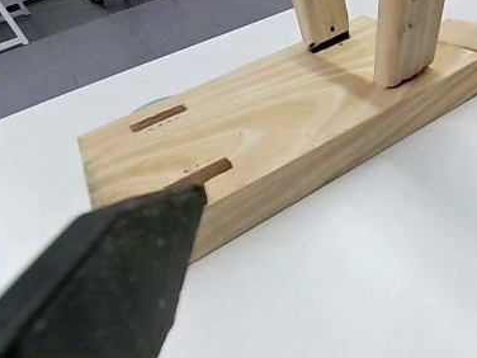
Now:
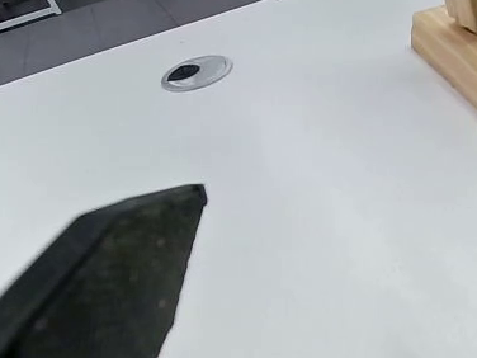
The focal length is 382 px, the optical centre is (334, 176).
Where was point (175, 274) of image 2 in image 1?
on the gripper
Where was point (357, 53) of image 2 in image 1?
hidden
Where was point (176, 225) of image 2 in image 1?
on the gripper
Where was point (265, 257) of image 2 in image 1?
[232, 322]
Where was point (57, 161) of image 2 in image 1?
[15, 223]
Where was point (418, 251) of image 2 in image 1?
[386, 307]
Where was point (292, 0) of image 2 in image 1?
[257, 34]
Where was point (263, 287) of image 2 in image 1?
out of view
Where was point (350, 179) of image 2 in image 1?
[318, 228]
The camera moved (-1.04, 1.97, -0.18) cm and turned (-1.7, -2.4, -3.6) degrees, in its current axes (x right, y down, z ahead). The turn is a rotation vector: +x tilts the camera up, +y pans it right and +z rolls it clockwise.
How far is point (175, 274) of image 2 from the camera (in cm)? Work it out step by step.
In image 1: it moves with the camera, so can't triangulate
Estimated depth ≈ 8.4 cm
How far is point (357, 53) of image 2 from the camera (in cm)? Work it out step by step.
In image 1: hidden, so can't triangulate
Estimated depth ≈ 31.5 cm
